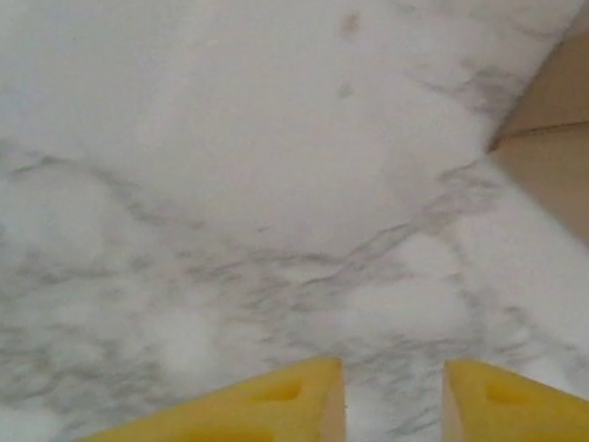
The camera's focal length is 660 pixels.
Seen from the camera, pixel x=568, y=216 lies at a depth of 166 millimeters.
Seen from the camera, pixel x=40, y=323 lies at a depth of 148 millimeters.
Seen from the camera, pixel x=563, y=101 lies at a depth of 145 millimeters.
